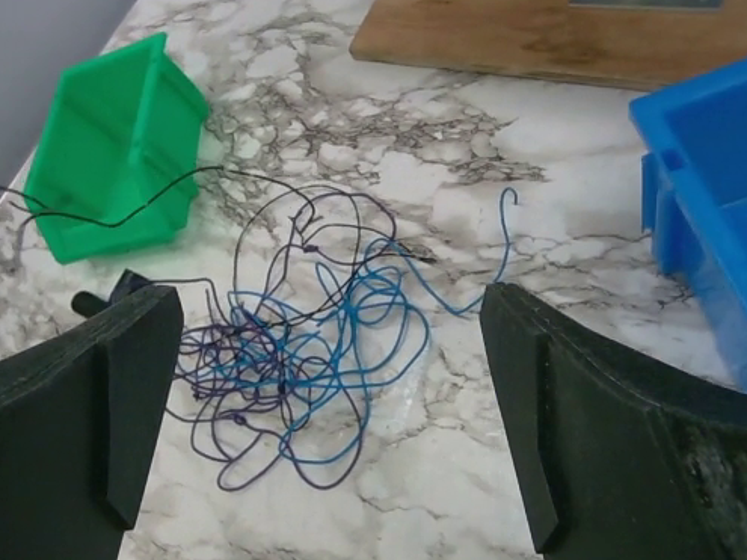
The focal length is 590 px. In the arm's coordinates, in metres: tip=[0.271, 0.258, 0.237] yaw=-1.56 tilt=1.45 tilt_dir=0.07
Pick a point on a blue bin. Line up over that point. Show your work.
Blue bin: pixel (737, 166)
Where the gripper would land: (505, 459)
Offset right in the picture ~ 0.147 m
Offset up in the picture ~ 0.124 m
Picture right, in the arm's axes = (cos(yaw), sin(yaw)) = (cos(-1.56), sin(-1.56)) = (0.011, -1.000)
Picture up, in the arm's axes = (-sin(yaw), cos(yaw)) = (1.000, 0.011)
Move = offset right * picture right + offset up * picture up = 0.147 * (0.011, -1.000) + 0.124 * (1.000, 0.011) = (0.126, -0.146) m
Target = tip + move = (0.271, 0.258) + (0.126, -0.146) = (0.397, 0.112) m
Length of the move = sqrt(0.126**2 + (-0.146)**2) = 0.193 m
Lined up before the move (within 0.02 m)? 0.193 >= 0.02, so no
